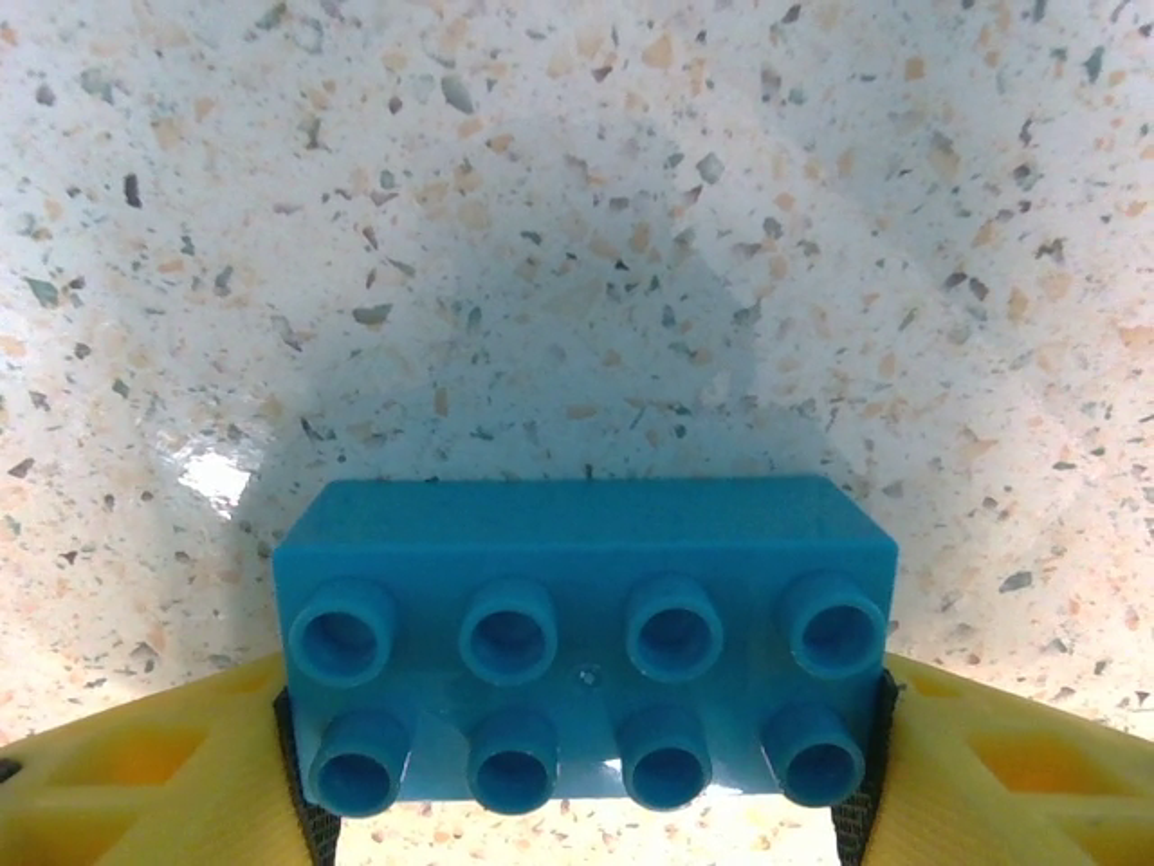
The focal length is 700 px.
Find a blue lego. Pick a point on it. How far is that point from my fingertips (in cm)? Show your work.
Where the fingertips would meet: pixel (586, 690), depth ~ 9.3 cm
Blue lego: pixel (518, 644), depth ~ 7.3 cm
Ahead = object depth - fingertip depth = 7.3 - 9.3 = -2.0 cm
Right of the fingertips ~ -0.7 cm
Down from the fingertips ~ -1.2 cm
Total distance = sqrt(ahead**2 + right**2 + down**2) = sqrt((-2.0)**2 + (-0.7)**2 + (-1.2)**2) = 2.4 cm
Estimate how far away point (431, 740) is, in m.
0.077
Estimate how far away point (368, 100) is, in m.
0.075
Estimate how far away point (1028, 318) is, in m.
0.085
